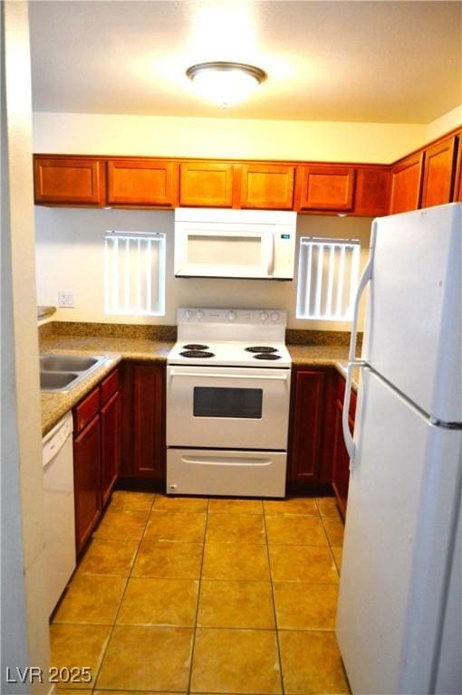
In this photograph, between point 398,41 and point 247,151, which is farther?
point 247,151

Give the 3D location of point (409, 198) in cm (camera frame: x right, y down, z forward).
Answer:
(101, -84, 279)

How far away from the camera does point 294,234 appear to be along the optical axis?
3.15 metres

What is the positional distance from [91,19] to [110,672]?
97.2 inches

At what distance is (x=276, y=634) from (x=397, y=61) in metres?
2.53

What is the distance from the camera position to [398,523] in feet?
4.35

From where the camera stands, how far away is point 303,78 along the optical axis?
246cm

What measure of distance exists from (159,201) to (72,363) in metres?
1.16

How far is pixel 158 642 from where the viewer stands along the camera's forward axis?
1960 mm

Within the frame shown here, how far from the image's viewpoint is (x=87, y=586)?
2275 mm

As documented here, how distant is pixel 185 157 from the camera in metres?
3.09

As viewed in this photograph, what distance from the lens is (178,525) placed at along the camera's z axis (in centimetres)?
285

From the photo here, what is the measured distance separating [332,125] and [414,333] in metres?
2.57

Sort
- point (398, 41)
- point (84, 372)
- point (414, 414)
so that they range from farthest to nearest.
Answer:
point (84, 372)
point (398, 41)
point (414, 414)

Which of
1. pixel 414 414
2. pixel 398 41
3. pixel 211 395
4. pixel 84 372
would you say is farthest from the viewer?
pixel 211 395

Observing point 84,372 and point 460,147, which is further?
point 84,372

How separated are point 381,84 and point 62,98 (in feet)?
6.10

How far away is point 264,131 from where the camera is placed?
3.36 m

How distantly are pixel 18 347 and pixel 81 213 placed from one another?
2444mm

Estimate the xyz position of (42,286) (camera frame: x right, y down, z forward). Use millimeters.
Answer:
(-1357, -439, 3547)

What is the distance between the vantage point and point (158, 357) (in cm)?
307

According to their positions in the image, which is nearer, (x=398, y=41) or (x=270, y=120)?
(x=398, y=41)

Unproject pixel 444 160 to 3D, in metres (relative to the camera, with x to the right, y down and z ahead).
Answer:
(1.00, -0.88, 2.31)
